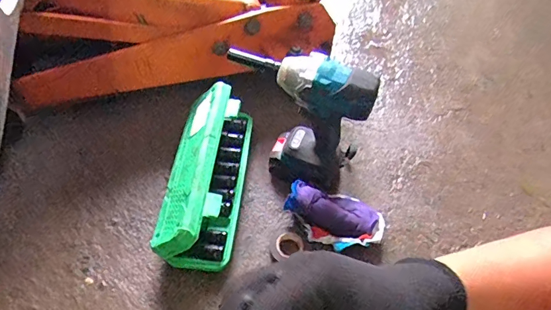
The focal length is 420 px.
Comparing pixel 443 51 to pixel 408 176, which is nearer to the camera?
pixel 408 176

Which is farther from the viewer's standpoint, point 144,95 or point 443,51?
point 443,51

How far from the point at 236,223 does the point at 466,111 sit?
0.504 m

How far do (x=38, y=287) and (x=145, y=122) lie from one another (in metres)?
0.320

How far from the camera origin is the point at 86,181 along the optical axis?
2.296ft

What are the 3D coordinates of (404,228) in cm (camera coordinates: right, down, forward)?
(20.5, 11.6, 66.3)

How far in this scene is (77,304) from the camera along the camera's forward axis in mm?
582

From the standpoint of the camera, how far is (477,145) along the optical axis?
749 millimetres

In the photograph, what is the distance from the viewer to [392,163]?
74.0 centimetres

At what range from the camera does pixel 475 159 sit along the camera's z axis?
2.438 ft

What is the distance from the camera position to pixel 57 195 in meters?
0.681

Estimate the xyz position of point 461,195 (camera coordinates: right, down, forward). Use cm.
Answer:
(31.5, 6.9, 70.4)

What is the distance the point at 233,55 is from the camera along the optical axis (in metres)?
0.572

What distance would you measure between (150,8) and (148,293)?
44.0cm

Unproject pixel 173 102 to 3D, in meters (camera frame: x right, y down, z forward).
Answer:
(-0.190, -0.099, 0.791)

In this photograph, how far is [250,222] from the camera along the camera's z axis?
2.159 ft

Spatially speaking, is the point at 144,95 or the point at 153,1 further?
the point at 144,95

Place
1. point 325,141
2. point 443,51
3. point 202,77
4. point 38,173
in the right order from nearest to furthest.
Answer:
point 325,141 < point 38,173 < point 202,77 < point 443,51

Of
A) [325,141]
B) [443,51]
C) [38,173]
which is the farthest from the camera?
[443,51]

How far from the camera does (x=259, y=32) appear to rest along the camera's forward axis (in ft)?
2.441

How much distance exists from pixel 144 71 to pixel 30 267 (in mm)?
365

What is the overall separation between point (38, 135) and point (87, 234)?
0.702 ft

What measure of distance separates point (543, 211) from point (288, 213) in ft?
1.379
